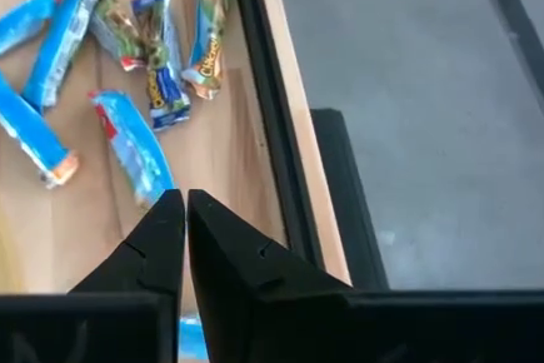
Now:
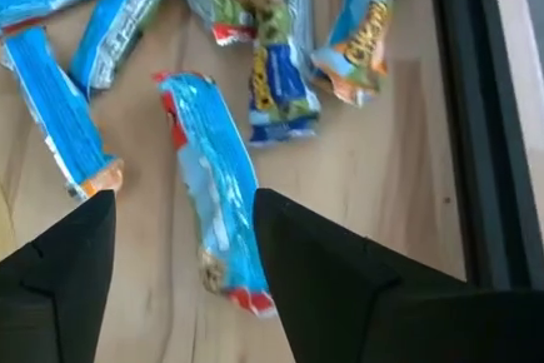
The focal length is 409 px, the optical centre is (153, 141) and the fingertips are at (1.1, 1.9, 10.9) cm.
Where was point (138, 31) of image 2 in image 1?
[68, 65]
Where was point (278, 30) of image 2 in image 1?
[160, 59]
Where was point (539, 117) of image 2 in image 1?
[299, 92]
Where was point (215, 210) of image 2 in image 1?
[141, 171]
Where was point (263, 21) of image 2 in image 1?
[150, 54]
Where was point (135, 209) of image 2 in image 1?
[87, 179]
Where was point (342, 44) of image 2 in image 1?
[197, 65]
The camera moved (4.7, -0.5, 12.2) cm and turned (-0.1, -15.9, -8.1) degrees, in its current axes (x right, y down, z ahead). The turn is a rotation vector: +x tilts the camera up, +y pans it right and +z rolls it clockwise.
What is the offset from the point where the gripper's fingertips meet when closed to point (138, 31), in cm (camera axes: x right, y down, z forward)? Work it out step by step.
In image 1: (68, 65)
Lens distortion: small
Corrected for the turn = (68, 65) rotated by (0.1, 15.9, 8.1) degrees = (194, 62)
Parallax in x = 194 - 138 = 56 px
Pixels from centre = 194 - 153 = 41 px
Depth = (focal length · move right - pixels from centre · move ahead) / parallax = (409 · 4.7 - 41 · 12.2) / 56 = (1922.3 - 500.2) / 56 = 1422.1 / 56 = 25.4 cm
Right of the camera = (x - centre x) · depth / focal length = (138 - 153) · 25.4 / 409 = -0.9 cm
Down from the camera = (y - centre y) · depth / focal length = (31 - 141) · 25.4 / 409 = -6.8 cm
From the fingertips = (right, down, depth) - fingertips = (-0.9, -6.8, 25.4) - (1.1, 1.9, 10.9) = (-2.0, -8.7, 14.5) cm
Between the fingers? no
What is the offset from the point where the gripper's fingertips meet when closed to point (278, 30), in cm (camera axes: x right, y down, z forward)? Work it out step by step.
In image 1: (160, 59)
Lens distortion: small
Corrected for the turn = (160, 59) rotated by (0.1, 15.9, 8.1) degrees = (289, 64)
Parallax in y = 64 - 30 = 34 px
Pixels from centre = 64 - 141 = -77 px
Depth = (focal length · move down - pixels from centre · move ahead) / parallax = (409 · (-0.5) - (-77) · 12.2) / 34 = (-204.5 - (-939.4)) / 34 = 734.9 / 34 = 21.6 cm
Right of the camera = (x - centre x) · depth / focal length = (278 - 153) · 21.6 / 409 = 6.6 cm
Down from the camera = (y - centre y) · depth / focal length = (30 - 141) · 21.6 / 409 = -5.9 cm
From the fingertips = (right, down, depth) - fingertips = (6.6, -5.9, 21.6) - (1.1, 1.9, 10.9) = (5.5, -7.8, 10.7) cm
Between the fingers? no
